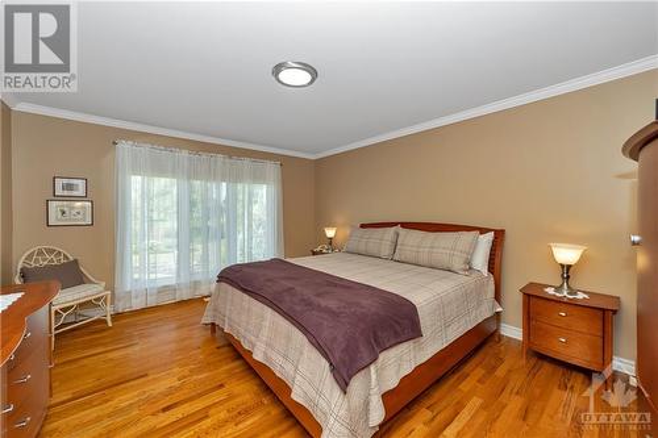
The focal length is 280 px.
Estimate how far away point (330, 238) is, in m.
4.629
